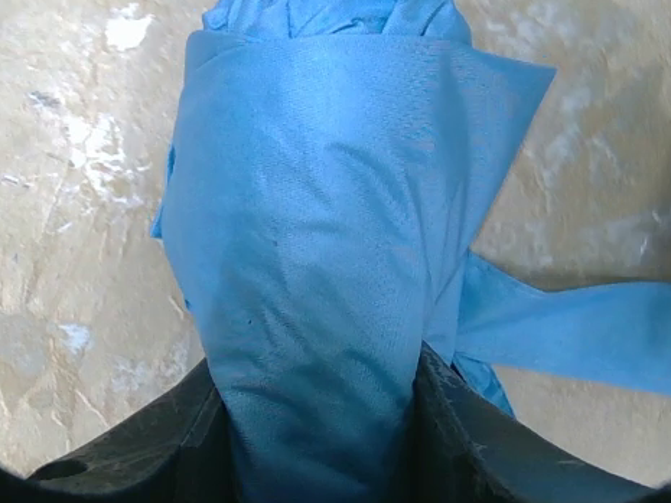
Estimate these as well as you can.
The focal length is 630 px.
| straight-line distance the surface at (145, 12) to the surface at (32, 13) (millimeters) | 25 |
| the surface at (538, 91) z distance from camera (millimeters) | 123 |
| d(the surface at (547, 304), the surface at (538, 91)) (millimeters) | 57 |
| distance camera to the surface at (97, 497) (millimeters) | 60 |
| the surface at (32, 13) camera depth (millimeters) | 141 |
| d(the surface at (59, 206), the surface at (97, 497)) (millimeters) | 108 |
| the surface at (650, 165) camera range (millimeters) | 153 |
